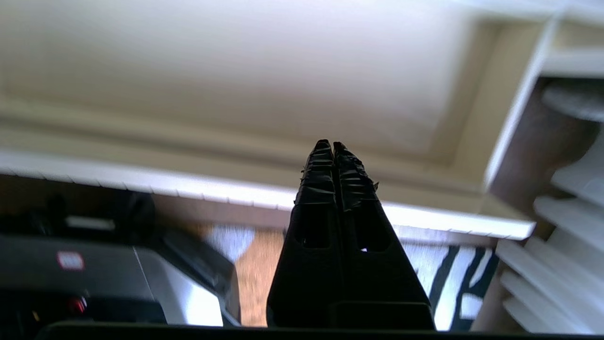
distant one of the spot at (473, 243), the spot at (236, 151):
spot at (473, 243)
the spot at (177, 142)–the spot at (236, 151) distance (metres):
0.06
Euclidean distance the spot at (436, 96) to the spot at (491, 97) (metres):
0.05
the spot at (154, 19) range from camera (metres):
0.30
